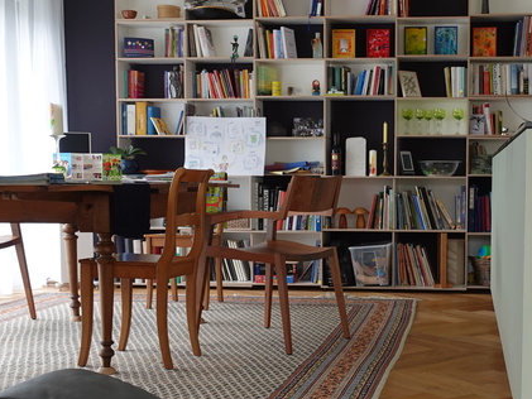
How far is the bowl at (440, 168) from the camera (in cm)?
633.3
